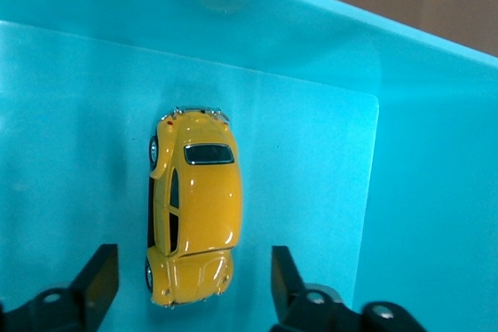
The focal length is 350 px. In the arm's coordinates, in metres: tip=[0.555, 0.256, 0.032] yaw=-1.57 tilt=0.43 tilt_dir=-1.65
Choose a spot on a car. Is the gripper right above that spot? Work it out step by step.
Car: at (195, 210)
Going straight down, the gripper lands at: (190, 253)
Error right in the picture ~ 0.002 m
Error up in the picture ~ 0.023 m
Picture right, in the arm's axes = (cos(yaw), sin(yaw)) = (cos(-1.57), sin(-1.57)) = (0.001, -1.000)
Picture up, in the arm's axes = (-sin(yaw), cos(yaw)) = (1.000, 0.001)
Move = error right * picture right + error up * picture up = 0.002 * (0.001, -1.000) + 0.023 * (1.000, 0.001) = (0.023, -0.002) m
Goal = tip + move = (0.555, 0.256) + (0.023, -0.002) = (0.578, 0.254) m
Distance to move = sqrt(0.023**2 + (-0.002)**2) = 0.023 m
Lined up (within 0.02 m)? 0.023 >= 0.02, so no
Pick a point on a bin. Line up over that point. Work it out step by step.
Bin: at (195, 11)
Going straight down, the gripper lands at: (190, 253)
Error right in the picture ~ -0.005 m
Error up in the picture ~ 0.110 m
Picture right, in the arm's axes = (cos(yaw), sin(yaw)) = (cos(-1.57), sin(-1.57)) = (0.001, -1.000)
Picture up, in the arm's axes = (-sin(yaw), cos(yaw)) = (1.000, 0.001)
Move = error right * picture right + error up * picture up = -0.005 * (0.001, -1.000) + 0.110 * (1.000, 0.001) = (0.110, 0.005) m
Goal = tip + move = (0.555, 0.256) + (0.110, 0.005) = (0.665, 0.261) m
Distance to move = sqrt(0.110**2 + 0.005**2) = 0.110 m
Lined up before moving (within 0.02 m)? 0.110 >= 0.02, so no
